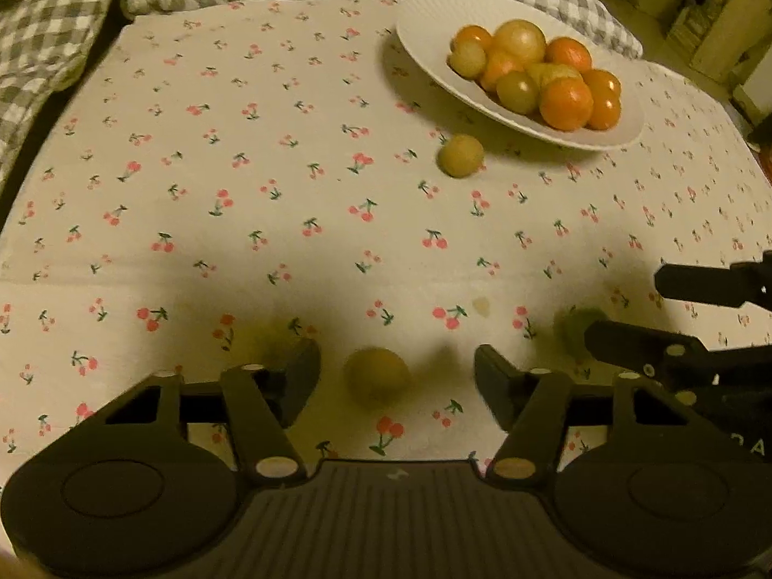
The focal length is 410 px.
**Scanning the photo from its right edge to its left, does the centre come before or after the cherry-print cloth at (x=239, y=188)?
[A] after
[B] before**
[B]

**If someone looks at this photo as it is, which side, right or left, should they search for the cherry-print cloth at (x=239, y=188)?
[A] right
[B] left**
[B]

